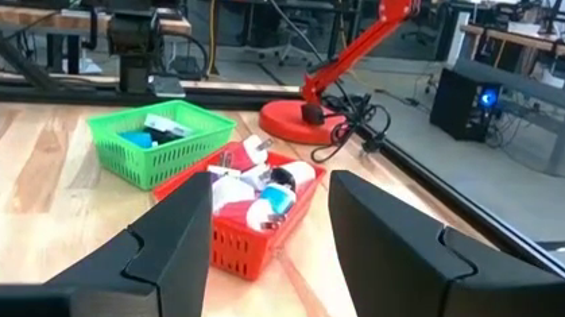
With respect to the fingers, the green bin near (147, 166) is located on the left.
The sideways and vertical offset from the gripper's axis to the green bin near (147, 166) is 0.113 metres to the left and 0.156 metres down.
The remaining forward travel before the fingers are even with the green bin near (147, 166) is 0.335 metres.
